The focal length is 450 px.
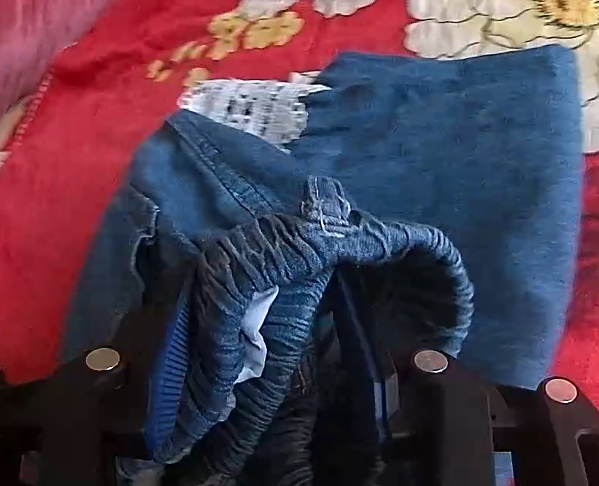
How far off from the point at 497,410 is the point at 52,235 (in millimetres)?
304

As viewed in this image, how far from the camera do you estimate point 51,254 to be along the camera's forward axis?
0.279 metres

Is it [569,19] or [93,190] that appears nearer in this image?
[569,19]

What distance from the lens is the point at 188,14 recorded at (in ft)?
1.116

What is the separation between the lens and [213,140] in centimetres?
16.1

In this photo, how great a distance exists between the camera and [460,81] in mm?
143

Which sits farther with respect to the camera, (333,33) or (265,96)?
(333,33)

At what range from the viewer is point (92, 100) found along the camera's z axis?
38.8 cm

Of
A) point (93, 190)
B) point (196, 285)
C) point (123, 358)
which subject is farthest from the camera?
point (93, 190)

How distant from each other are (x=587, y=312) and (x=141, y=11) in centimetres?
44.9

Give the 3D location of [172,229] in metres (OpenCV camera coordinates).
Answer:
(-0.040, -0.004, 0.138)

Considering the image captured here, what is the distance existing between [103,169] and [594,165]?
295 mm

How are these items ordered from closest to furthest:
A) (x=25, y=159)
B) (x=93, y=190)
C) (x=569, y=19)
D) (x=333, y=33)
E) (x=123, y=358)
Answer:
(x=123, y=358)
(x=569, y=19)
(x=333, y=33)
(x=93, y=190)
(x=25, y=159)

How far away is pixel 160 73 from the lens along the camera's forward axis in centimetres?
32.7

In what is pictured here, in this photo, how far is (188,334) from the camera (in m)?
0.100

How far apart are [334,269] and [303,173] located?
0.047m

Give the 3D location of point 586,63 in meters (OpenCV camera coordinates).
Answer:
(0.123, -0.069, 0.149)

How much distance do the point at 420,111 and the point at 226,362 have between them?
105 mm

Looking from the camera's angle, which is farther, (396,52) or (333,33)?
(333,33)

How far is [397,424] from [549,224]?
79mm

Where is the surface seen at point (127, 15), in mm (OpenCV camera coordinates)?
(-183, -237, 405)

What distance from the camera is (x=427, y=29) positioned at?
200 millimetres

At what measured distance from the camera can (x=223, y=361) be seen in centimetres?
10.0
